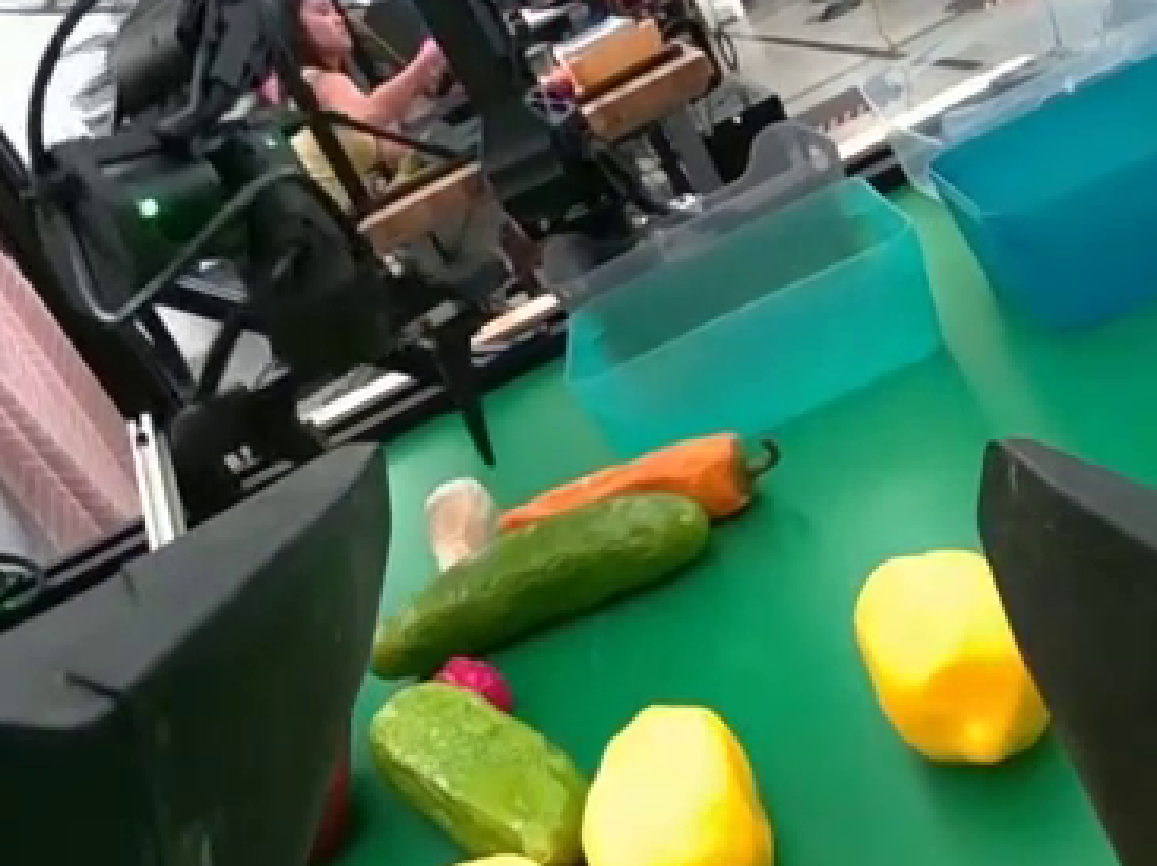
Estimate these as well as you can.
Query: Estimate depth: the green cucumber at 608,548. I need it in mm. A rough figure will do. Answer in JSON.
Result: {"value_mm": 455}
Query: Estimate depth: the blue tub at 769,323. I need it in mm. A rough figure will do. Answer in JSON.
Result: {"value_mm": 539}
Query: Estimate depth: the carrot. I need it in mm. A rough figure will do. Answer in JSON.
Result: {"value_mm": 486}
